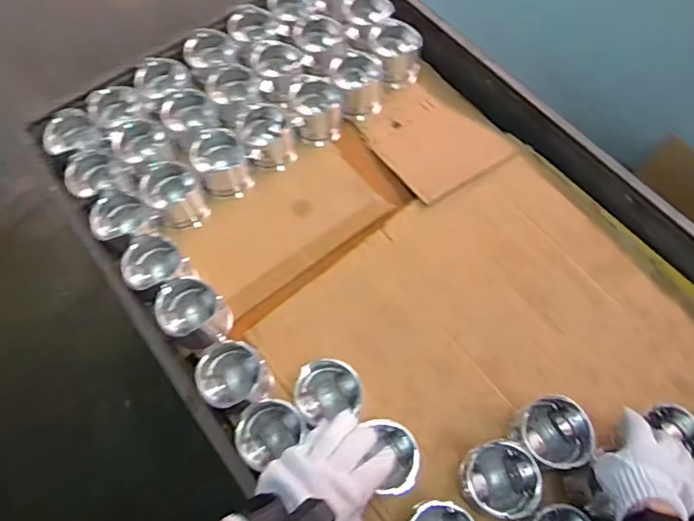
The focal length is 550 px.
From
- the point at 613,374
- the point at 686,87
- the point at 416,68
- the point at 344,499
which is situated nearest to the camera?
the point at 344,499

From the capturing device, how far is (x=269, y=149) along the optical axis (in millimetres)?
942

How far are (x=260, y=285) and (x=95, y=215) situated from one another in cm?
28.6

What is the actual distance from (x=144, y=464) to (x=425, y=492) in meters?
0.89

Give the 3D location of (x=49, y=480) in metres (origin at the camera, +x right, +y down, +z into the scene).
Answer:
(-0.717, 0.529, 1.319)

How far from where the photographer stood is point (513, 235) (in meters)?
0.88

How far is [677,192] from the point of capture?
1.37 m

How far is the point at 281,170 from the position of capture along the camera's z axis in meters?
1.00

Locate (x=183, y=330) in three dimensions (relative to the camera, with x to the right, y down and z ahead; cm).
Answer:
(-23.4, 10.1, 78.5)

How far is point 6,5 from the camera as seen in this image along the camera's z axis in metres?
2.27

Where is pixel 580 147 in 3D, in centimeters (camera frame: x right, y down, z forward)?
(38.7, -18.7, 90.7)

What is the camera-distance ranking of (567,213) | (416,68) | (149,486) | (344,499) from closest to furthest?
(344,499) < (567,213) < (416,68) < (149,486)

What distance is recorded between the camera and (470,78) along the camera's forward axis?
1.01 meters

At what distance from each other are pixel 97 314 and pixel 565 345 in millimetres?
1201

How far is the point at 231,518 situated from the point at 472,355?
47.4 cm

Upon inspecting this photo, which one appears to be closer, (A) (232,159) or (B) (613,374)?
(B) (613,374)

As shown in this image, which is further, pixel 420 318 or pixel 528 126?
pixel 528 126

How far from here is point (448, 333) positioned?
0.83 m

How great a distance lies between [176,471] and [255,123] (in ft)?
2.99

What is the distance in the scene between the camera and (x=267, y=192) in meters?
0.98

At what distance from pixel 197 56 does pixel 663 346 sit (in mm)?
915

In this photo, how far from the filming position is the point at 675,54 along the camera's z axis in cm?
157.6
